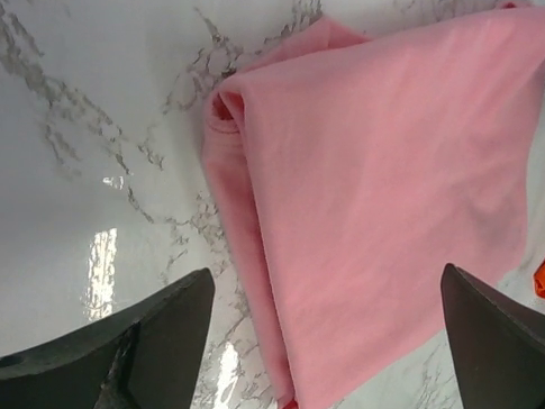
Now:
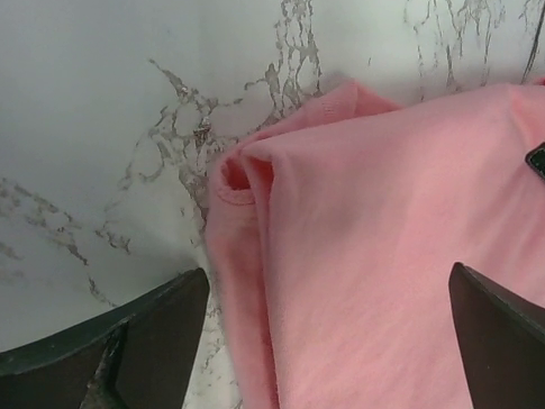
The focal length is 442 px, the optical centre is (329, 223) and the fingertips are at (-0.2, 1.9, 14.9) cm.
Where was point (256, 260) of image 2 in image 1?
[247, 183]
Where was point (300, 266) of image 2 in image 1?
[280, 189]
